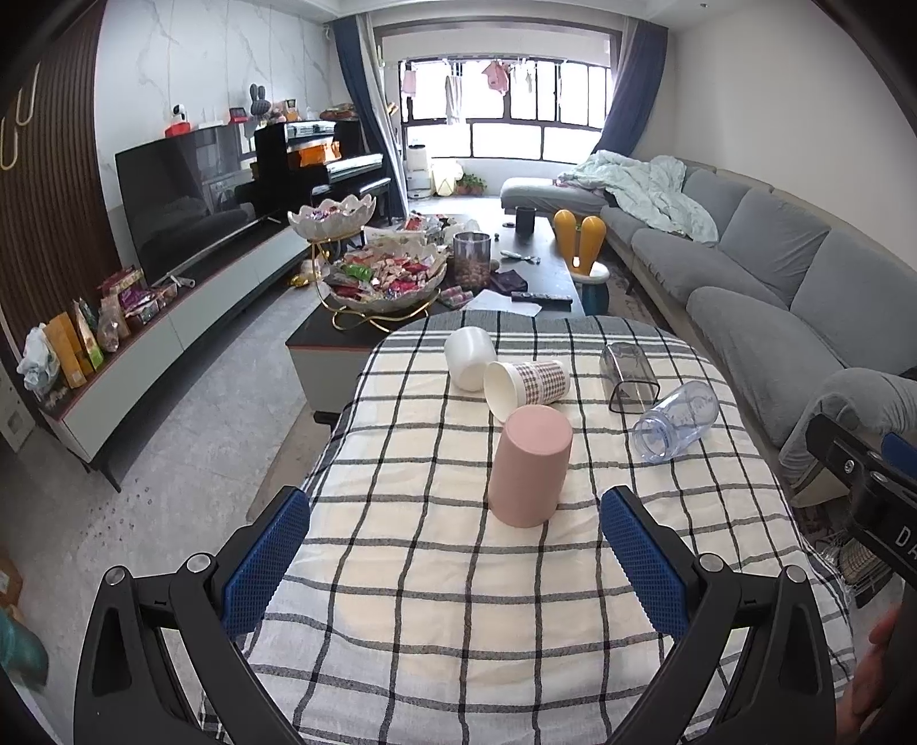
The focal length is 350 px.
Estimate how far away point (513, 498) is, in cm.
30.1
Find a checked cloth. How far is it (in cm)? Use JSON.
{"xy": [418, 619], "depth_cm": 25.5}
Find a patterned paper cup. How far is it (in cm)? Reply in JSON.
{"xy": [510, 384], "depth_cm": 39.5}
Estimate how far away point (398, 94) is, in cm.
312.3
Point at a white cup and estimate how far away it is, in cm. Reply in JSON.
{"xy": [469, 348], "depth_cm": 45.0}
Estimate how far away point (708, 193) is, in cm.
162.0
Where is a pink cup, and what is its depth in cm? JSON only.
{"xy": [533, 451], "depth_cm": 26.7}
